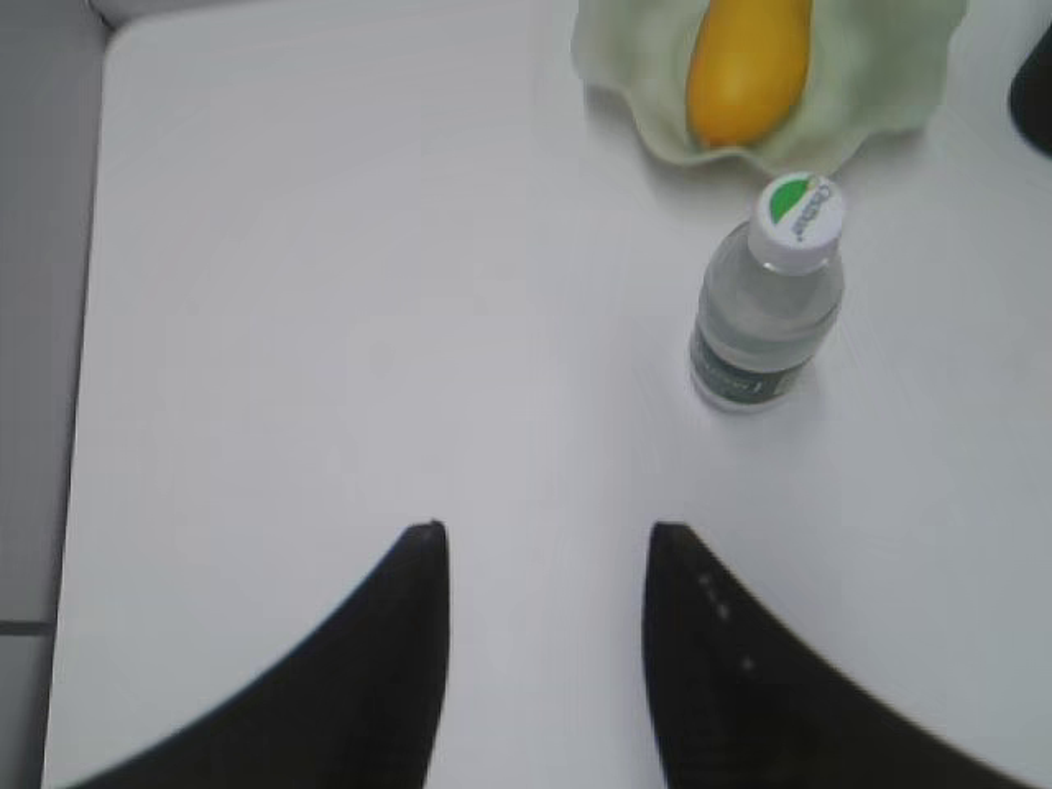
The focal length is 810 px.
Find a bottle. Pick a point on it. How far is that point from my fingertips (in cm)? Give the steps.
Where the fingertips would meet: pixel (541, 579), depth ≈ 12.0 cm
Bottle: pixel (766, 298), depth ≈ 32.6 cm
Ahead = object depth - fingertip depth = 32.6 - 12.0 = 20.6 cm
Right of the fingertips ≈ 9.5 cm
Down from the fingertips ≈ -5.9 cm
Straight-line distance = √(ahead² + right² + down²) = √(20.6² + 9.5² + (-5.9)²) = 23.4 cm
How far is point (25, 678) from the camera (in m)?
0.431
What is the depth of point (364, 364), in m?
0.474
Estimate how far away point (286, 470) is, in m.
0.460
